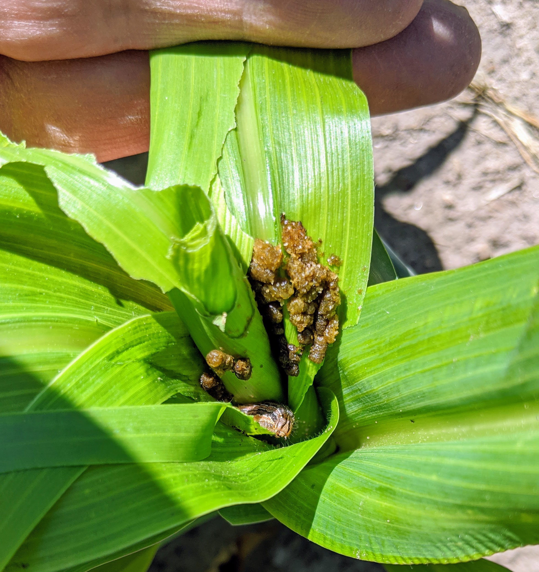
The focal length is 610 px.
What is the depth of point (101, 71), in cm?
11.2
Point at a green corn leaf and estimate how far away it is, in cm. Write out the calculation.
Position in the image: (271, 151)
Edge pixels: (202, 42), (362, 297)
Size in the image = sqrt((362 - 202)**2 + (297 - 42)**2) = 301 px
True size ~ 4.5 cm
Depth = focal length * true size / size in the image = 610 * 4.5 / 301 = 9.1 cm
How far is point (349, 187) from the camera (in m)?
0.09
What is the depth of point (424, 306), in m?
0.08
